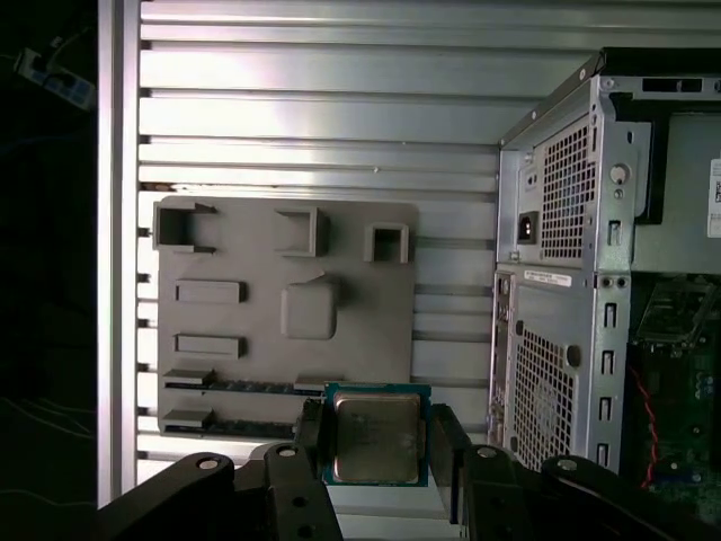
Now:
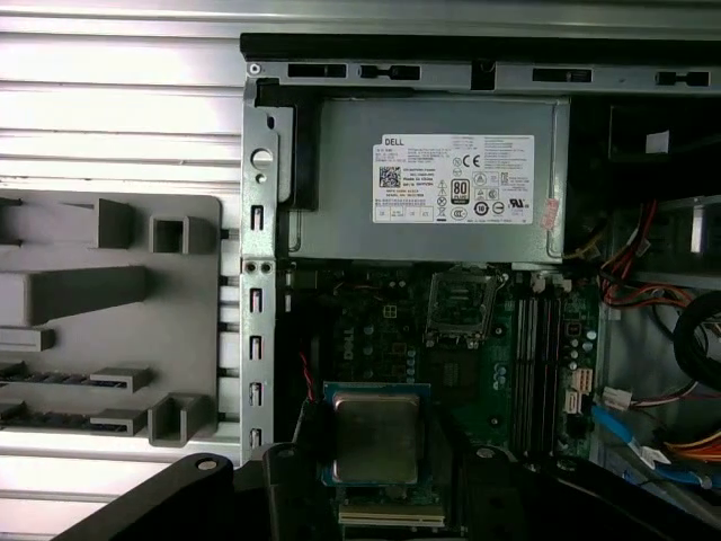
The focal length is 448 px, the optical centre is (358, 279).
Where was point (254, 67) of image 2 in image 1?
[608, 81]
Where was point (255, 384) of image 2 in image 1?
[605, 399]
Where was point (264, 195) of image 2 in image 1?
[622, 210]
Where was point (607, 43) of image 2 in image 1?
out of view
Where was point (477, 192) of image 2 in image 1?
out of view
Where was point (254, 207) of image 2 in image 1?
[611, 222]
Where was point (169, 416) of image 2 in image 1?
hidden
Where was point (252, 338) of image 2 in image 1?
[604, 353]
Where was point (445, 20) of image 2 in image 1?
[648, 27]
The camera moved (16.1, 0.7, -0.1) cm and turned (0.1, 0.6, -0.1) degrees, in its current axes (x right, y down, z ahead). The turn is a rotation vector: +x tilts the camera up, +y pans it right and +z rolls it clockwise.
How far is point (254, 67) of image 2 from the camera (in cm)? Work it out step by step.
In image 1: (608, 81)
Lens distortion: small
With the camera's turn undone = (608, 81) rotated by (-0.1, -0.6, 0.1) degrees = (602, 83)
Shift in x = 602 - 254 = 348 px
Pixels from centre = 602 - 358 = 244 px
Depth = (focal length · move right - pixels from centre · move ahead) / shift = (448 · 16.1 - 244 · (-0.1)) / 348 = (7212.8 - (-24.4)) / 348 = 7237.2 / 348 = 20.8 cm
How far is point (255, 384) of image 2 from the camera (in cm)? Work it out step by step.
In image 1: (605, 399)
Lens distortion: small
With the camera's turn undone = (605, 399) rotated by (-0.1, -0.6, 0.1) degrees = (599, 400)
Shift in x = 599 - 255 = 344 px
Pixels from centre = 599 - 358 = 241 px
Depth = (focal length · move right - pixels from centre · move ahead) / shift = (448 · 16.1 - 241 · (-0.1)) / 344 = (7212.8 - (-24.1)) / 344 = 7236.9 / 344 = 21.0 cm
